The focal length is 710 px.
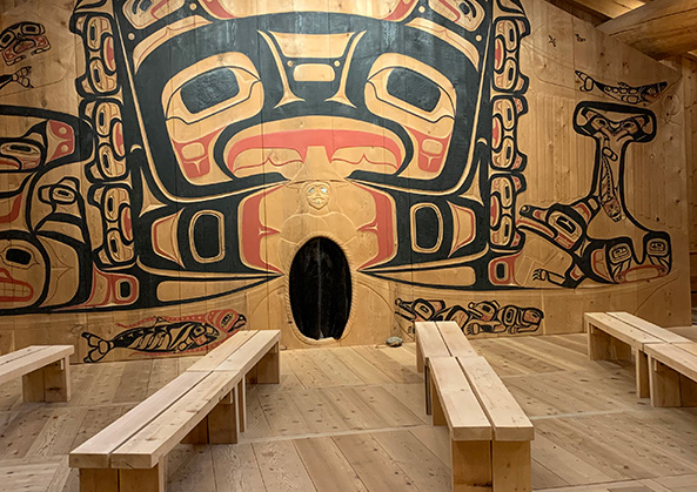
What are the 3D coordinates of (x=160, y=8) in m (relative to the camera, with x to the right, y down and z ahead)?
(-1.67, -2.11, 6.19)

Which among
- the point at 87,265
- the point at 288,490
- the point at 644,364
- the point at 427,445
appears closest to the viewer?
the point at 288,490

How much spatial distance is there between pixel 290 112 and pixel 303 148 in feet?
1.16

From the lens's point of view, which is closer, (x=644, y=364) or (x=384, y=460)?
(x=384, y=460)

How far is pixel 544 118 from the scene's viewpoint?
22.4ft

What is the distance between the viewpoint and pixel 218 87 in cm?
627

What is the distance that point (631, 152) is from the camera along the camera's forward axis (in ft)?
22.9

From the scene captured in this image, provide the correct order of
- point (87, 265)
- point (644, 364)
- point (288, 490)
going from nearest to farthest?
point (288, 490) < point (644, 364) < point (87, 265)

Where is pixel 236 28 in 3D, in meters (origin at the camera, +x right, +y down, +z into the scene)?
(-1.01, -1.97, 6.34)

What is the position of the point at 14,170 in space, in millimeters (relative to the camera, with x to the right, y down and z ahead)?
(-2824, -635, 5877)

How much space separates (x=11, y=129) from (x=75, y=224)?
97 cm

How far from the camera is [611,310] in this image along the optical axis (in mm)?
6975

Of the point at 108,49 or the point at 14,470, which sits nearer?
the point at 14,470

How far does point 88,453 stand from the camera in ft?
8.35

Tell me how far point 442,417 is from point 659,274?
400cm

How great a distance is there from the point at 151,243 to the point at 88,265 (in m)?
0.55

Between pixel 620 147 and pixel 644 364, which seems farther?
pixel 620 147

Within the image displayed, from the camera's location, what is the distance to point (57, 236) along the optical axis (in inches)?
235

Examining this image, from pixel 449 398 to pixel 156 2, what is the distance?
465 centimetres

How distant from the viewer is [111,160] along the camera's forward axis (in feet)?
19.9

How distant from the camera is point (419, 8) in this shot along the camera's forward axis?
263 inches

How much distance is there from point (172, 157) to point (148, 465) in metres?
4.04

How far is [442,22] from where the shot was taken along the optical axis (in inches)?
264
